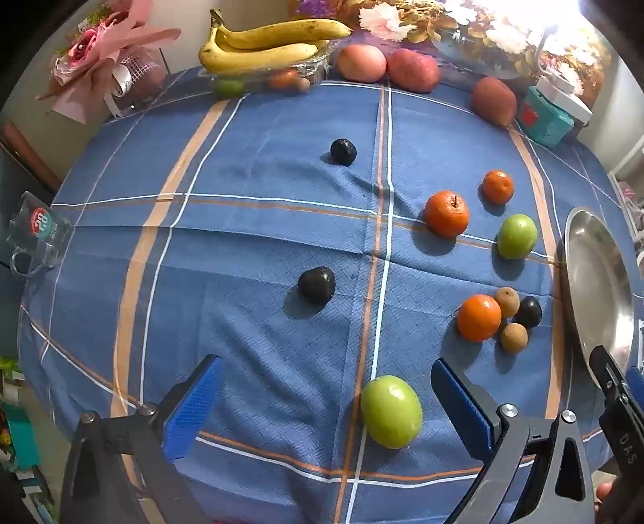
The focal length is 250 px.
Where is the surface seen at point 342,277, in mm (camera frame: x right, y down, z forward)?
(13, -4, 189)

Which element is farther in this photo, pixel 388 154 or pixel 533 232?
pixel 388 154

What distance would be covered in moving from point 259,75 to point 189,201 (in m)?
0.20

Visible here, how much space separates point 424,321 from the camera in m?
0.18

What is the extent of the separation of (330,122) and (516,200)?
23.1 centimetres

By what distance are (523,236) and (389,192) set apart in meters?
0.13

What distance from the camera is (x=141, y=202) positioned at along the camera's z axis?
0.713ft

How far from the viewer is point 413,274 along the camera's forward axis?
0.19 m

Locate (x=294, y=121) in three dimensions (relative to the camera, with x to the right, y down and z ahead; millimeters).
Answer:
(-37, -186, 240)

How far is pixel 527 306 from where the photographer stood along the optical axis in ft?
0.53

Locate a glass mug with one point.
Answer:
(36, 238)

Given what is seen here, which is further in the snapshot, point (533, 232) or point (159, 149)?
point (159, 149)

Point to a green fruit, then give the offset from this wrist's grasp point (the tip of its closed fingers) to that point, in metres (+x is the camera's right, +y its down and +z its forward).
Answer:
(391, 412), offset (0.041, 0.044, 0.002)

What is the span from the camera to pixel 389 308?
0.18 m

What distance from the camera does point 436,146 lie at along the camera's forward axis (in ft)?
0.75

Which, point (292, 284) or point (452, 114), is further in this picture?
point (452, 114)

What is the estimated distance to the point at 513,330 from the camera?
0.16 m

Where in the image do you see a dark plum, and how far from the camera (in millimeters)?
(528,311), 161 millimeters

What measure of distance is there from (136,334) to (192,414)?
0.17 metres

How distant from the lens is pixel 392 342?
6.86 inches
